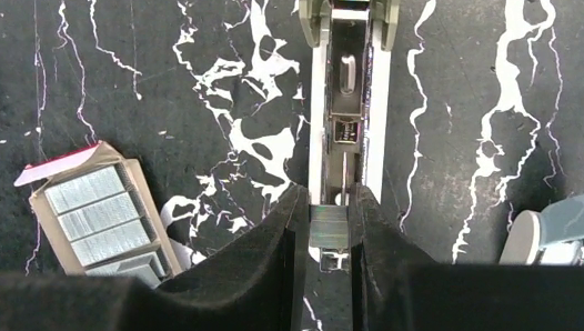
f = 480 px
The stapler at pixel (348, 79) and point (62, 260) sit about 0.157 metres from each other.
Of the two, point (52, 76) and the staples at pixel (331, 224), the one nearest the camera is the staples at pixel (331, 224).
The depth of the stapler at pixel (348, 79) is 0.148 metres.
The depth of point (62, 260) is 0.227 metres.
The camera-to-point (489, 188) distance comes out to 0.195 metres.
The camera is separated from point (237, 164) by 0.210 metres.
